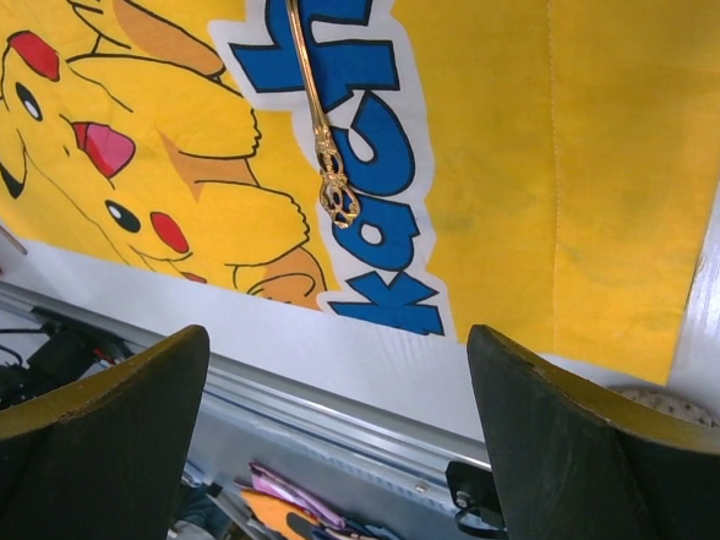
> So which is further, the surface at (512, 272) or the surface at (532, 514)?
The surface at (512, 272) is farther.
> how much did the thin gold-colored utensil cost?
i can't tell its price from a photo.
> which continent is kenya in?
kenya is in africa.
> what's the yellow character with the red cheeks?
that's pikachu, printed on the cloth.
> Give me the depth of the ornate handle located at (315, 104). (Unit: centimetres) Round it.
18 cm, roughly.
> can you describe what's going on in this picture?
a gripper with two dark fingers is hovering over a white surface with a bright yellow cartoon-print cloth spread on it. a thin gold-colored piece of metal with a fancy openwork end lies on the cloth. past the metal rail at the table's edge there's some black hardware and a few colorful items lower down.
